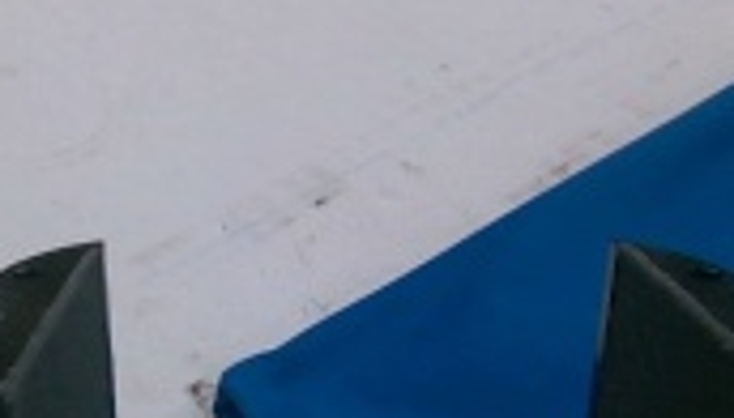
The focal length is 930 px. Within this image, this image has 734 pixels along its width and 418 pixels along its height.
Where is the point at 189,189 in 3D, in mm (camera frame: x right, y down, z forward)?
(-54, -6, 277)

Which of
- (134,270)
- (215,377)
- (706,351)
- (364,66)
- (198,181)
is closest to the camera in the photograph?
(706,351)

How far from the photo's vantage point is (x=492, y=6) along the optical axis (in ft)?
1.202

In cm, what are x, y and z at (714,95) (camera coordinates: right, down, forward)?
(11.3, -3.6, 32.3)

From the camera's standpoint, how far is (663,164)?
292mm

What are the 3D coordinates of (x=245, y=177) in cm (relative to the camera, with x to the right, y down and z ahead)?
(-3.8, -0.9, 28.3)

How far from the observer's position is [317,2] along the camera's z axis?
1.185ft

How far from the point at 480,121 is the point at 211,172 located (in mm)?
90

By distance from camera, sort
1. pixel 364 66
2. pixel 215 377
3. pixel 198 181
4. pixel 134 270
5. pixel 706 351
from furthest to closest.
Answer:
1. pixel 364 66
2. pixel 198 181
3. pixel 134 270
4. pixel 215 377
5. pixel 706 351

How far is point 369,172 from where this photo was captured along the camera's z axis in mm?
289

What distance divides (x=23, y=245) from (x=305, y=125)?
0.098 metres

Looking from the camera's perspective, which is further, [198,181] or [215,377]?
[198,181]

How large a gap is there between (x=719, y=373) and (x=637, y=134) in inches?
9.25

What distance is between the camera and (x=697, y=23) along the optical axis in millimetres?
366

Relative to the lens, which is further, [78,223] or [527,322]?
[78,223]

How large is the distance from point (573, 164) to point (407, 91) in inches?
2.42

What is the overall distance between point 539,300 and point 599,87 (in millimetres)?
113

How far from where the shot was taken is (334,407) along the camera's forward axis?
209 millimetres

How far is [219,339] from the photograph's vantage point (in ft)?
0.772

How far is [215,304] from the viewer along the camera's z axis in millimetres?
244

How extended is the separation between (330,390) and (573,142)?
0.133m

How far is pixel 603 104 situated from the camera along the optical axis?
32.4 cm

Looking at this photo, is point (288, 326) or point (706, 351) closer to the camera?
point (706, 351)
